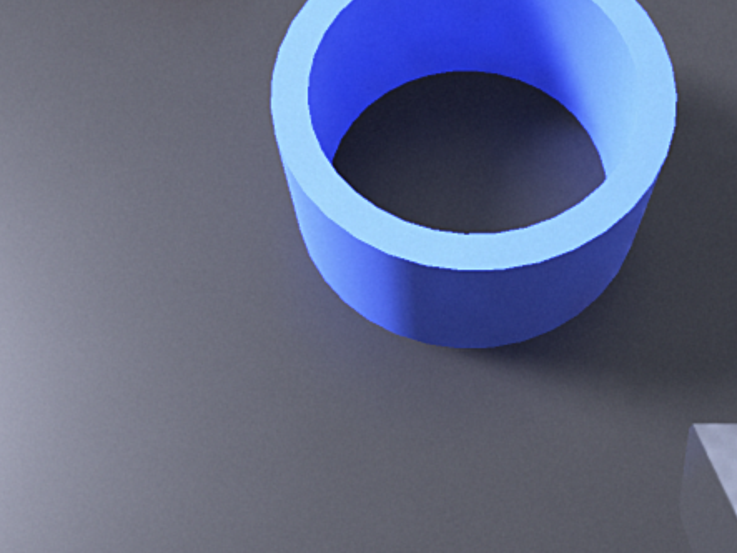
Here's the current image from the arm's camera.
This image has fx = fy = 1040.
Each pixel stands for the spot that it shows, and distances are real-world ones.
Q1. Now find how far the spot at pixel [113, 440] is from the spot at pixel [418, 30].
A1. 0.130 m

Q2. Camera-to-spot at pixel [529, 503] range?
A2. 0.246 m

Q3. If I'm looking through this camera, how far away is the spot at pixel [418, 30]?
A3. 0.276 m

